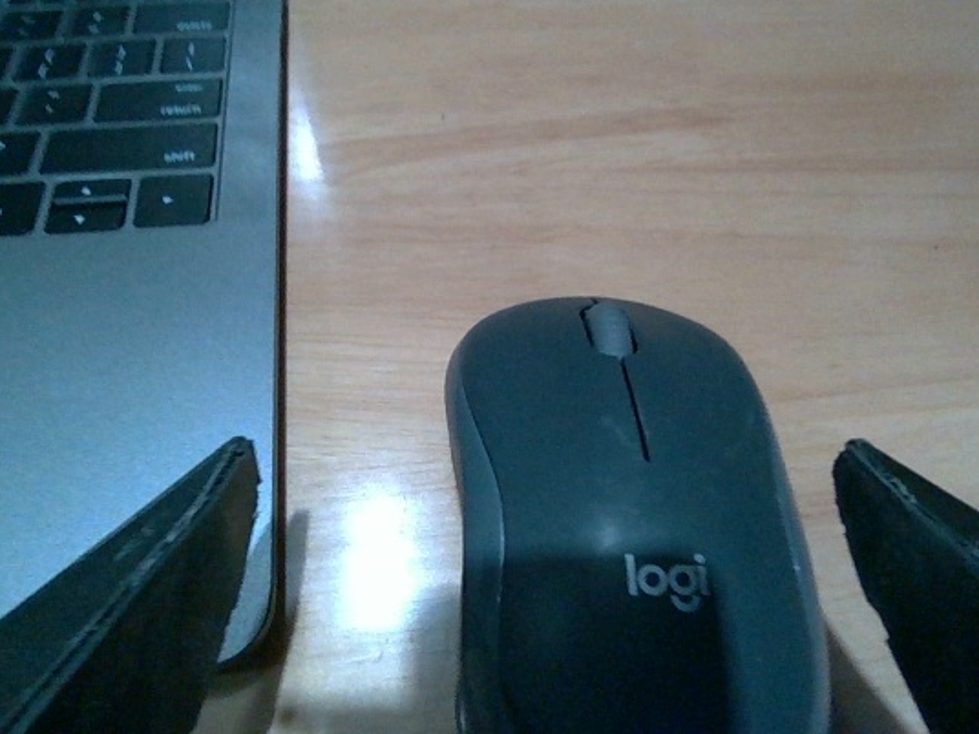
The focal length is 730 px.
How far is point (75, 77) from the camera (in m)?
0.195
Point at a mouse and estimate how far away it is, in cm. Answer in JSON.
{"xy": [640, 592], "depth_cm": 9.6}
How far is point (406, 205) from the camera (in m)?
0.189
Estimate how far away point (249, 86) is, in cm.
19.6
